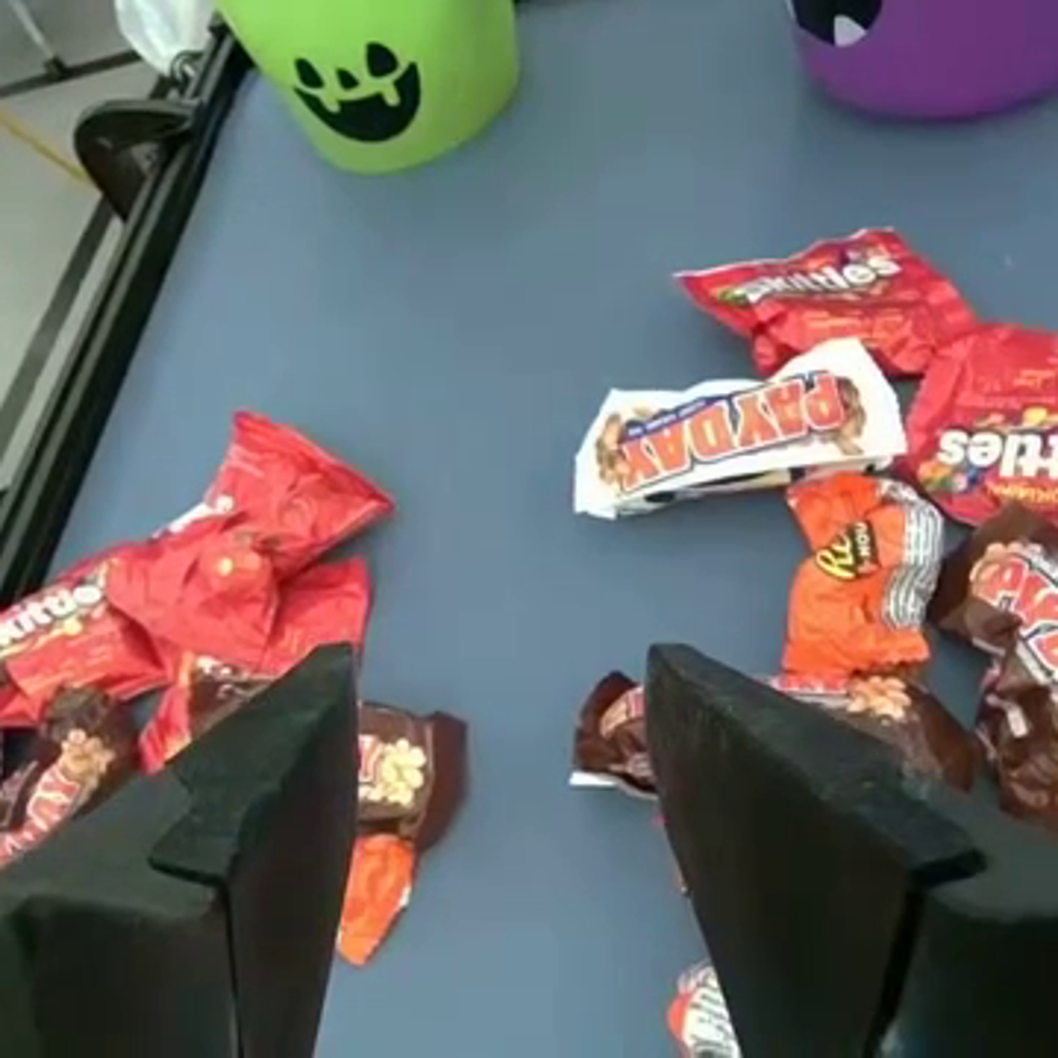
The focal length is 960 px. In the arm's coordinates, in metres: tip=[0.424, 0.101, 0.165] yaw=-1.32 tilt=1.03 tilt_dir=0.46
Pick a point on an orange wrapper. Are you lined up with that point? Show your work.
Orange wrapper: at (871, 524)
Spot straight below the gripper: (674, 983)
Offset right in the picture: about 0.072 m
Offset up in the picture: about 0.108 m
Picture right, in the arm's axes = (cos(yaw), sin(yaw)) = (cos(-1.32), sin(-1.32)) = (0.248, -0.969)
Picture up, in the arm's axes = (-sin(yaw), cos(yaw)) = (0.969, 0.248)
Move = offset right * picture right + offset up * picture up = 0.072 * (0.248, -0.969) + 0.108 * (0.969, 0.248) = (0.123, -0.043) m
Goal = tip + move = (0.424, 0.101) + (0.123, -0.043) = (0.547, 0.058) m
Distance to move = sqrt(0.123^2 + (-0.043)^2) = 0.130 m
Lined up (within 0.02 m)? 0.130 >= 0.02, so no
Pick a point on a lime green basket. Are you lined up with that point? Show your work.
Lime green basket: at (389, 72)
Spot straight below the gripper: (674, 983)
Offset right in the picture: about -0.054 m
Offset up in the picture: about 0.347 m
Picture right, in the arm's axes = (cos(yaw), sin(yaw)) = (cos(-1.32), sin(-1.32)) = (0.248, -0.969)
Picture up, in the arm's axes = (-sin(yaw), cos(yaw)) = (0.969, 0.248)
Move = offset right * picture right + offset up * picture up = -0.054 * (0.248, -0.969) + 0.347 * (0.969, 0.248) = (0.323, 0.138) m
Goal = tip + move = (0.424, 0.101) + (0.323, 0.138) = (0.747, 0.239) m
Distance to move = sqrt(0.323^2 + 0.138^2) = 0.351 m
Lined up (within 0.02 m)? 0.351 >= 0.02, so no
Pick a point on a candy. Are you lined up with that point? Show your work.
Candy: at (736, 436)
Spot straight below the gripper: (674, 983)
Offset right in the picture: about 0.043 m
Offset up in the picture: about 0.139 m
Picture right, in the arm's axes = (cos(yaw), sin(yaw)) = (cos(-1.32), sin(-1.32)) = (0.248, -0.969)
Picture up, in the arm's axes = (-sin(yaw), cos(yaw)) = (0.969, 0.248)
Move = offset right * picture right + offset up * picture up = 0.043 * (0.248, -0.969) + 0.139 * (0.969, 0.248) = (0.145, -0.007) m
Goal = tip + move = (0.424, 0.101) + (0.145, -0.007) = (0.569, 0.094) m
Distance to move = sqrt(0.145^2 + (-0.007)^2) = 0.145 m
Lined up (within 0.02 m)? 0.145 >= 0.02, so no
